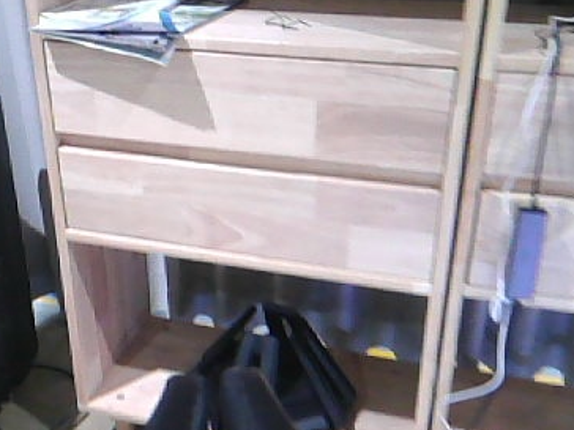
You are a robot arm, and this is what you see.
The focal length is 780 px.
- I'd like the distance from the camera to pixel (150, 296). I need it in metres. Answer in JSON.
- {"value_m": 1.646}
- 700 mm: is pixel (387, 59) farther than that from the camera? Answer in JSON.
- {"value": true}
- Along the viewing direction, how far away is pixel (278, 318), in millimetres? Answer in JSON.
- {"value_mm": 1319}
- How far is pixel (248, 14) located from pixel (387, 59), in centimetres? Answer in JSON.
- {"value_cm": 26.4}
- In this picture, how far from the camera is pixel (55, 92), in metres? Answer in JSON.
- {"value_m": 1.099}
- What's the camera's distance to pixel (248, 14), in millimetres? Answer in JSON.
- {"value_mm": 1136}
